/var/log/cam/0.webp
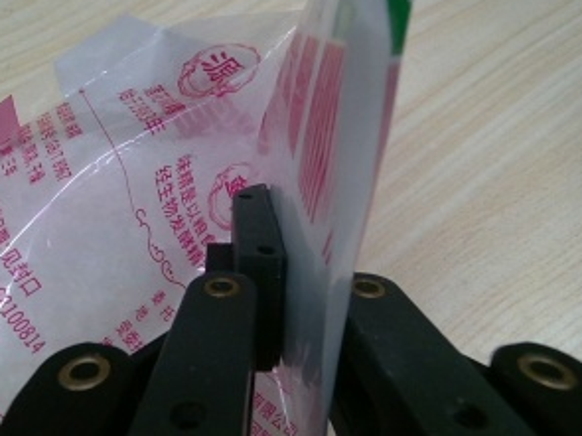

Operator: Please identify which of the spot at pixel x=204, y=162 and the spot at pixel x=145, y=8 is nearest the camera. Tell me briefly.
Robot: It looks like the spot at pixel x=204, y=162 is nearer.
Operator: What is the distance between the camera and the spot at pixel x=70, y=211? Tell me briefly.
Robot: The camera is 11.8 centimeters from the spot at pixel x=70, y=211.
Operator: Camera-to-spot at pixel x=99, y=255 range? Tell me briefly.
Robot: About 10.9 centimeters.
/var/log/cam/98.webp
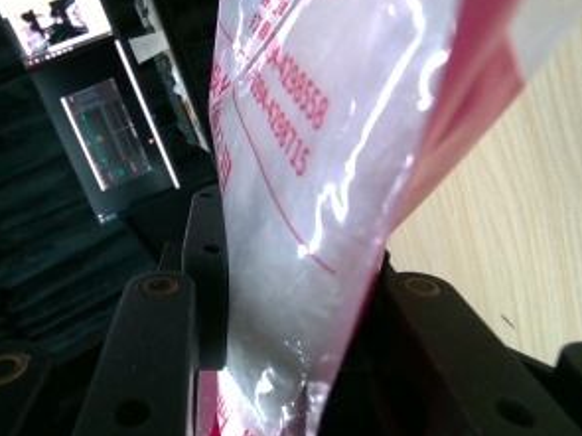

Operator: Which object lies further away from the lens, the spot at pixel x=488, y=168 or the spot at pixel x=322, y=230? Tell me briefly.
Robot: The spot at pixel x=488, y=168 is further.
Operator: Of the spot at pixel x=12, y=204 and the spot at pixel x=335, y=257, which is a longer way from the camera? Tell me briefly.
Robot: The spot at pixel x=12, y=204 sits farther back.
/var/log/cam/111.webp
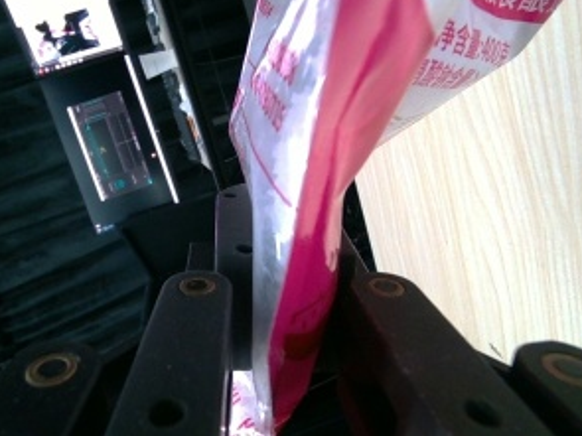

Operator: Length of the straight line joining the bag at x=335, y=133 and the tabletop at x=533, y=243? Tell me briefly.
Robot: Roughly 29.4 centimeters in a straight line.
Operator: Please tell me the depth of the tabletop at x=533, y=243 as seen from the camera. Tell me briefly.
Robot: It's 31.1 centimeters away.
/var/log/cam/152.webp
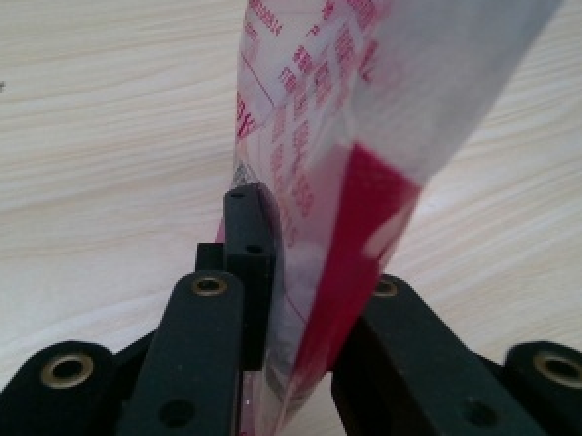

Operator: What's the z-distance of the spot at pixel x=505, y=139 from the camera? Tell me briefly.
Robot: It's about 25.6 centimeters away.
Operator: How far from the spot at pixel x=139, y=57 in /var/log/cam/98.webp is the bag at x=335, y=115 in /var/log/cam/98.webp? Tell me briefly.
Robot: Approximately 159.5 centimeters.
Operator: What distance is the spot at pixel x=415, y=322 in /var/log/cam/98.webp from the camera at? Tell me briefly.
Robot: Somewhere near 7.0 centimeters.
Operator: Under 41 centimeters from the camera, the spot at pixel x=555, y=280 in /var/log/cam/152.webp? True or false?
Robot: True
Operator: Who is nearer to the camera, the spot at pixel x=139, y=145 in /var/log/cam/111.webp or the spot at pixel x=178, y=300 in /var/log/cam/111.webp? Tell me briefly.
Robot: The spot at pixel x=178, y=300 in /var/log/cam/111.webp, I think.
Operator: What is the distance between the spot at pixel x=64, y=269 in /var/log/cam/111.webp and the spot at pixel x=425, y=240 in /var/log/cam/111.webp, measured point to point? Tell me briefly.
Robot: I get 232.0 centimeters.
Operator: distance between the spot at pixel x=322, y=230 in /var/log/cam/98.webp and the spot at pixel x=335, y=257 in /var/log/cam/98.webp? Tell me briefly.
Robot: Best guess: 0.5 centimeters.
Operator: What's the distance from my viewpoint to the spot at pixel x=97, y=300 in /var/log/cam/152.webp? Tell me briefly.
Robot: I'd say 15.5 centimeters.
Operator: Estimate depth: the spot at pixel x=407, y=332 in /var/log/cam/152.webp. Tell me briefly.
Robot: 6.7 centimeters.
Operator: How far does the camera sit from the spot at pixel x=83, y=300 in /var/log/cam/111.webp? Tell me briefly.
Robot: About 231.5 centimeters.
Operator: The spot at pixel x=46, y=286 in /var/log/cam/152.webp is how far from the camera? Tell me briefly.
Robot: The spot at pixel x=46, y=286 in /var/log/cam/152.webp sits about 15.4 centimeters away.
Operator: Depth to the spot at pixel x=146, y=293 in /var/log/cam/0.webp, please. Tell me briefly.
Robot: I'd estimate 10.6 centimeters.
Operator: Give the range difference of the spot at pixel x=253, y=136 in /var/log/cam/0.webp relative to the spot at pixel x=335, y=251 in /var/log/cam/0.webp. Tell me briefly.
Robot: The spot at pixel x=253, y=136 in /var/log/cam/0.webp is 6.4 centimeters farther back.
